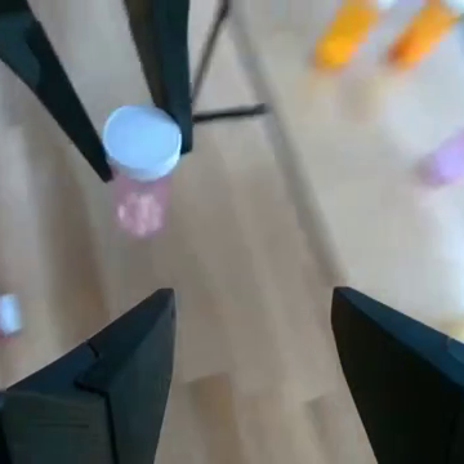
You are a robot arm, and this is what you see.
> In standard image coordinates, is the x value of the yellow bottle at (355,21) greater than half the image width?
yes
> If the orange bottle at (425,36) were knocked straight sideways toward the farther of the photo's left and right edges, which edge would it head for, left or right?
left
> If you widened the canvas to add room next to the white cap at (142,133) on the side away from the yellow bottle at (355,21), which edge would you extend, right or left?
left
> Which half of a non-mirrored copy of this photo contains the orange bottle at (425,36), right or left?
right
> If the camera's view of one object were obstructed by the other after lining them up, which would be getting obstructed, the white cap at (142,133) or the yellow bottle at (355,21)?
the yellow bottle
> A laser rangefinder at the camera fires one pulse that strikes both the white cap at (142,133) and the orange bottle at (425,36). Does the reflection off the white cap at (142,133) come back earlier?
yes
